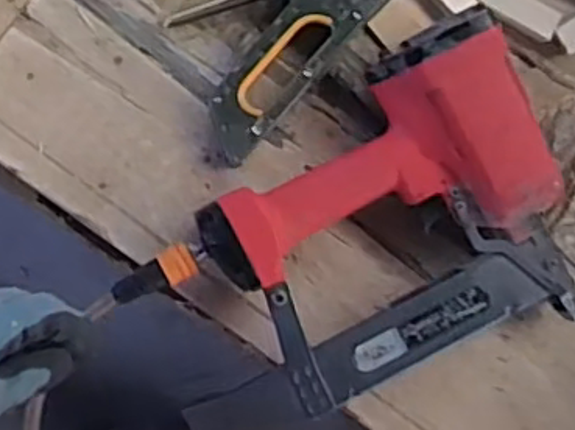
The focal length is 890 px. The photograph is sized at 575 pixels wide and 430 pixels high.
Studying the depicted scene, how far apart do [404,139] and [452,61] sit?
6.5 centimetres

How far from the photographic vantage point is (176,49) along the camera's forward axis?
0.693m

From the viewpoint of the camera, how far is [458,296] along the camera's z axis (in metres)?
0.685

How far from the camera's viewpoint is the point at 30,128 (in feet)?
2.181

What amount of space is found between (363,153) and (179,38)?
170 mm

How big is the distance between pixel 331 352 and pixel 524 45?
0.294 metres

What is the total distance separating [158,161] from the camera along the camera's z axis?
0.687m

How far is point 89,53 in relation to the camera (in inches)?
26.71

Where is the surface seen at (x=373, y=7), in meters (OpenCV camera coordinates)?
(0.066, -0.162, 0.700)

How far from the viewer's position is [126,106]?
0.683 metres

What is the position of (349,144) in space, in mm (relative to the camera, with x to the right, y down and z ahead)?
(47, -56, 706)

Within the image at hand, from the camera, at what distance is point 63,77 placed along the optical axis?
2.209 ft

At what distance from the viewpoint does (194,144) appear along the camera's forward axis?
27.17 inches

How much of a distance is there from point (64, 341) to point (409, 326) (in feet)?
0.948

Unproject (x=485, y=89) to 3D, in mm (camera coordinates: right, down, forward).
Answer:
(138, -90, 655)

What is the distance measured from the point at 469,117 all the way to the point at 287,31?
150 mm

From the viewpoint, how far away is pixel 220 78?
2.260 ft

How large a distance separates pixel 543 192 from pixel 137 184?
11.74 inches
